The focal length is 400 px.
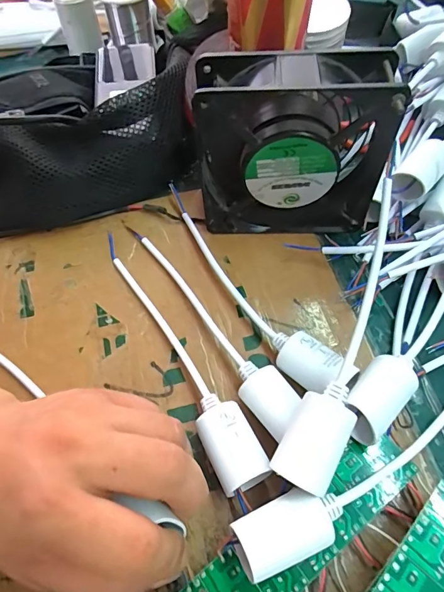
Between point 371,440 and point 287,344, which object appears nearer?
point 371,440

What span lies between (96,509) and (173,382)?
11.1 cm

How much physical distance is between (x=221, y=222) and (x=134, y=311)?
0.314ft

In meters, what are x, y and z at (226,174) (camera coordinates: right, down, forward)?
(0.003, -0.088, 0.291)

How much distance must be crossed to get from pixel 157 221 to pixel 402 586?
0.28 metres

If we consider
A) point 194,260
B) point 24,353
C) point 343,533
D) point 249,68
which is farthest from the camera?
point 194,260

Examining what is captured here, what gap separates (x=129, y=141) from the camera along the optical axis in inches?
12.22

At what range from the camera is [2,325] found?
287mm

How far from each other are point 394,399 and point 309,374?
0.05 m

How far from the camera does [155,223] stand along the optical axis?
1.075 feet

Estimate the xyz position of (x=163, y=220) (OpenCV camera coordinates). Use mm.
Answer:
(-48, -62, 328)

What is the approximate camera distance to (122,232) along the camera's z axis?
324 millimetres

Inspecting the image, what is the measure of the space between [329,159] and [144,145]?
0.479ft

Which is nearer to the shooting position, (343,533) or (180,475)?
(180,475)

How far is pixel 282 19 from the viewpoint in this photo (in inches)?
10.61

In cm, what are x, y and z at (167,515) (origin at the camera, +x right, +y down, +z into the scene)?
(-2.5, 10.0, 18.2)

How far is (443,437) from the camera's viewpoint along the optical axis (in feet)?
0.78

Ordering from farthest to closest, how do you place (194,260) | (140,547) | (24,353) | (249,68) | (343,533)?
(194,260), (24,353), (249,68), (343,533), (140,547)

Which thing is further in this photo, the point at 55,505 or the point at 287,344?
the point at 287,344

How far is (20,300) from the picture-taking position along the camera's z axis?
0.973 ft

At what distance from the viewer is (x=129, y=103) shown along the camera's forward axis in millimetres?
299

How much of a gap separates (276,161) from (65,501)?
217 millimetres

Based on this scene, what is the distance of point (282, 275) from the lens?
298 mm
